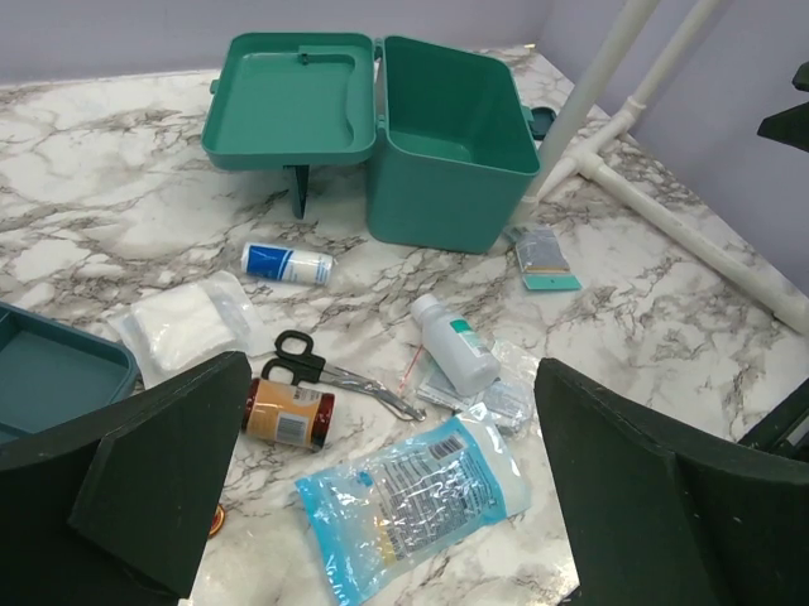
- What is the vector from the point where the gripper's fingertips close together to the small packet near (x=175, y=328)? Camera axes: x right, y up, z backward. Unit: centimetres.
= (-18.3, 0.3, -25.1)
